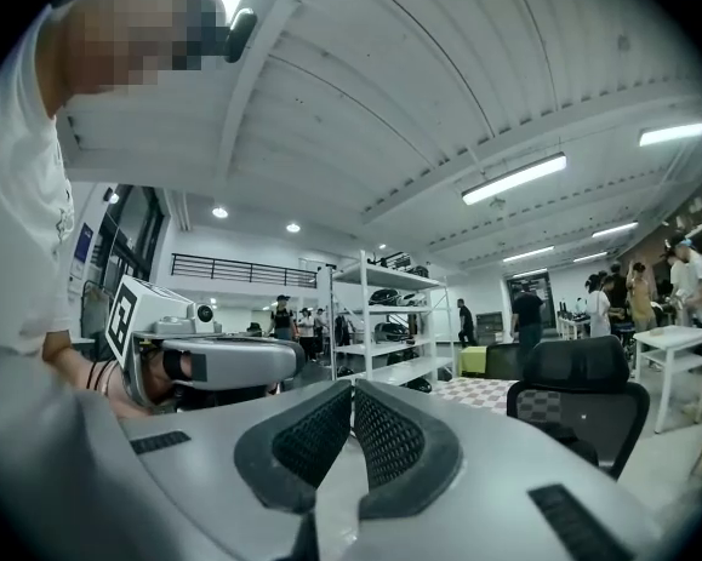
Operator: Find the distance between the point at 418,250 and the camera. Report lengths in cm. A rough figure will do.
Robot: It's about 379 centimetres away.
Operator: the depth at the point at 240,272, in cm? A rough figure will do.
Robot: It's about 672 centimetres away.
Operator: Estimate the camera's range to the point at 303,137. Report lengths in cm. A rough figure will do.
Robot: Approximately 146 centimetres.
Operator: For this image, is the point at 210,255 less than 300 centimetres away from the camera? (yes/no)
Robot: no
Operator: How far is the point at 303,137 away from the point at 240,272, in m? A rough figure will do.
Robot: Estimated: 6.66 metres.
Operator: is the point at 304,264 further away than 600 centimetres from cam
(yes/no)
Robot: yes
